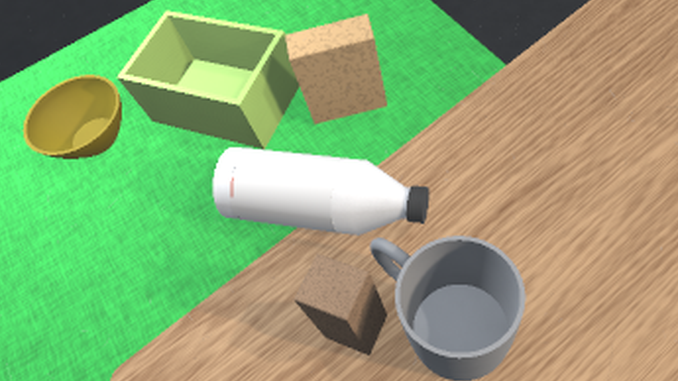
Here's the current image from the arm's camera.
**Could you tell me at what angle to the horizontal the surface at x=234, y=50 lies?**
90°

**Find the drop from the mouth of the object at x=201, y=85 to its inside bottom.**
61 mm

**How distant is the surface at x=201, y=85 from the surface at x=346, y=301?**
348 mm

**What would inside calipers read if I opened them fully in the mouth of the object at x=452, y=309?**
76 mm

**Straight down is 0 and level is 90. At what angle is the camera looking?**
34°

